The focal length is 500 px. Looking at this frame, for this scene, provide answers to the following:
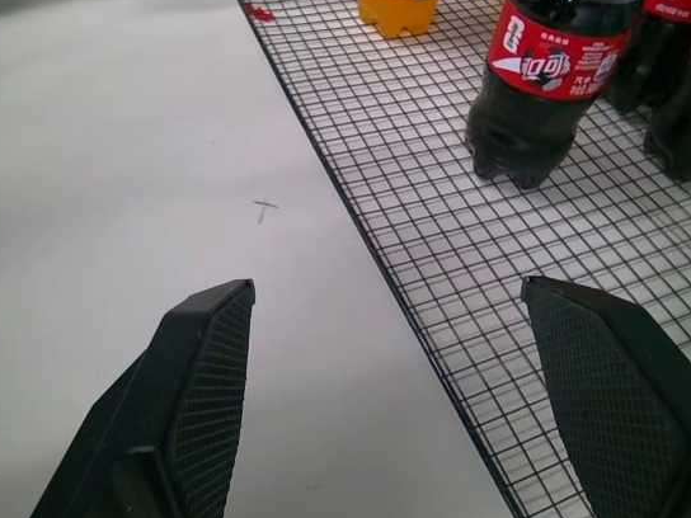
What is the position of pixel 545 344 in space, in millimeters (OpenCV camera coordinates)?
(37, 16, 93)

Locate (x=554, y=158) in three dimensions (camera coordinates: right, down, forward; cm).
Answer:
(11.5, -5.6, 27.6)

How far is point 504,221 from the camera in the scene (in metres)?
0.274

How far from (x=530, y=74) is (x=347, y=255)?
124 mm

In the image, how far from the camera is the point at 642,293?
0.250 meters

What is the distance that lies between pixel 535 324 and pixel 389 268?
152 millimetres

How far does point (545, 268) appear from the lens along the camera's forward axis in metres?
0.255

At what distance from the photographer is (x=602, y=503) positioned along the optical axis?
7.2 cm

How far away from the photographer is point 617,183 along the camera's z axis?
0.983 ft

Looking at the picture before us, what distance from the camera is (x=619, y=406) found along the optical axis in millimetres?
69

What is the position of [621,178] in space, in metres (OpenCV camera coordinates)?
(0.167, -0.049, 0.302)

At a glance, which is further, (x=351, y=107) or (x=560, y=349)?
(x=351, y=107)

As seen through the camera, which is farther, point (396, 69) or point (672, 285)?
point (396, 69)

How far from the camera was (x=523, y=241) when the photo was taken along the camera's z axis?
26.6 centimetres

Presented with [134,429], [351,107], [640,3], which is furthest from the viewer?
[351,107]

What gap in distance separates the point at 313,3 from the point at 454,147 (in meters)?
0.190

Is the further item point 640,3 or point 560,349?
point 640,3

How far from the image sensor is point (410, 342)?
224 millimetres

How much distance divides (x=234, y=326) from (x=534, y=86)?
0.706ft

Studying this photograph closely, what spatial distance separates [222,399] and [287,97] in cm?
28.2

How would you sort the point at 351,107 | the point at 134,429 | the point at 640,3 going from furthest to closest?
1. the point at 351,107
2. the point at 640,3
3. the point at 134,429

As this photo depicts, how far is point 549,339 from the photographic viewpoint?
92 millimetres

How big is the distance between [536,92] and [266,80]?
17.6cm
